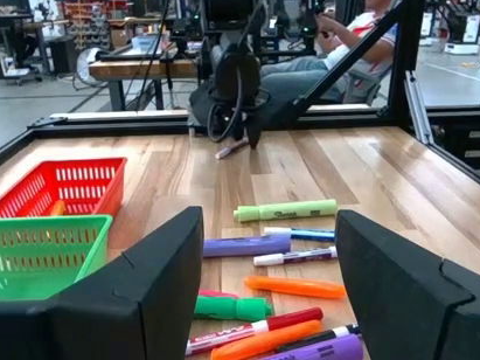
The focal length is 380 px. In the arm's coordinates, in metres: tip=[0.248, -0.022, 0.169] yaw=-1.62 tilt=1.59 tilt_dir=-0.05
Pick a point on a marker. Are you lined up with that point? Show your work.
Marker: at (202, 344)
Spot straight below the gripper: below the picture
Gap right in the picture: about -0.044 m
Gap up in the picture: about 0.124 m
Picture right, in the arm's axes = (cos(yaw), sin(yaw)) = (cos(-1.62), sin(-1.62)) = (-0.049, -0.999)
Picture up, in the arm's axes = (-sin(yaw), cos(yaw)) = (0.999, -0.049)
Move = gap right * picture right + gap up * picture up = -0.044 * (-0.049, -0.999) + 0.124 * (0.999, -0.049) = (0.126, 0.038) m
Target = tip + move = (0.248, -0.022) + (0.126, 0.038) = (0.374, 0.016) m
Distance to move = sqrt(0.126^2 + 0.038^2) = 0.132 m
Lined up (within 0.02 m)? 0.132 >= 0.02, so no
